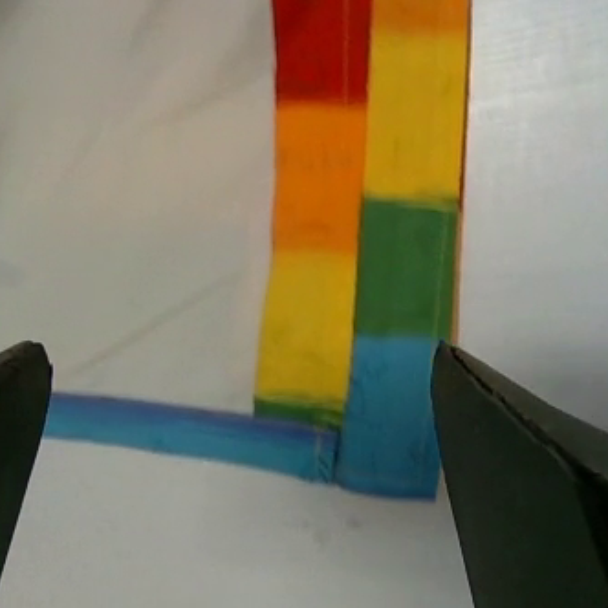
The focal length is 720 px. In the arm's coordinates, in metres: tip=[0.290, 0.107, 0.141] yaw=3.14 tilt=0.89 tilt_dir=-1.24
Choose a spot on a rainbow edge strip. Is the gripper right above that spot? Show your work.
Rainbow edge strip: at (370, 143)
Spot straight below the gripper: (380, 308)
Offset right in the image ≈ -0.005 m
Offset up in the image ≈ 0.061 m
Image right, in the arm's axes = (cos(yaw), sin(yaw)) = (cos(3.14), sin(3.14)) = (-1.000, 0.002)
Image up, in the arm's axes = (-sin(yaw), cos(yaw)) = (-0.002, -1.000)
Move = offset right × image right + offset up × image up = -0.005 × (-1.000, 0.002) + 0.061 × (-0.002, -1.000) = (0.005, -0.061) m
Target = tip + move = (0.290, 0.107) + (0.005, -0.061) = (0.295, 0.046) m
Distance to move = √(0.005² + (-0.061)²) = 0.061 m
Lined up (within 0.02 m)? 0.061 ≥ 0.02, so no
